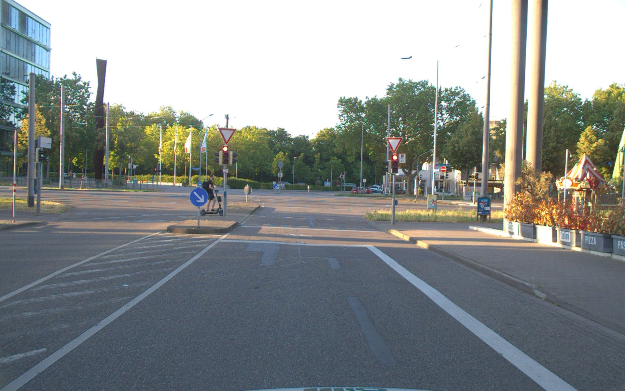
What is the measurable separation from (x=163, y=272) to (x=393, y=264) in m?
4.75

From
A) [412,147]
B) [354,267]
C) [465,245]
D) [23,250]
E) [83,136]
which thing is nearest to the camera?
[354,267]

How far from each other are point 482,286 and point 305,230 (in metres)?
11.4

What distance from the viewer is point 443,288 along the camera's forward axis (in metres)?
8.46

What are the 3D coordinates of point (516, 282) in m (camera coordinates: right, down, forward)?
(3.41, 1.46, 9.00)

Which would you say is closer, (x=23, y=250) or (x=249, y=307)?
(x=249, y=307)

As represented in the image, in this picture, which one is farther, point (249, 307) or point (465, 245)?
point (465, 245)

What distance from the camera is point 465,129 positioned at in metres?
68.9

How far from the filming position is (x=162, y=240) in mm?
14677

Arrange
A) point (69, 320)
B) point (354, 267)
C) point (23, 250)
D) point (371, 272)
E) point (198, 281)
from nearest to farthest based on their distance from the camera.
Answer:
point (69, 320)
point (198, 281)
point (371, 272)
point (354, 267)
point (23, 250)

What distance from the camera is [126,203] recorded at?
33.2 m

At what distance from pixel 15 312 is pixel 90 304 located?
885mm

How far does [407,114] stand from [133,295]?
68964 mm

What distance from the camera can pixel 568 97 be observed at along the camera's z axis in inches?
3125

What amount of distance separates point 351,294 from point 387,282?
132 centimetres

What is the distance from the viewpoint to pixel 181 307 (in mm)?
6845

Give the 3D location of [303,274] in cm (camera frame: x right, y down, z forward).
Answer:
(-26, 143, 958)

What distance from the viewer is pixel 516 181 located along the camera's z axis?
19.4 metres

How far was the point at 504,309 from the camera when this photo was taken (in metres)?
7.06

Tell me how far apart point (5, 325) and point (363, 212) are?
1128 inches

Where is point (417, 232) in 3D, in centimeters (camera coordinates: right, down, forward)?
(360, 136, 1888)

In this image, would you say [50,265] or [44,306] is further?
[50,265]

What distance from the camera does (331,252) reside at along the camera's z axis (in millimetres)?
13055
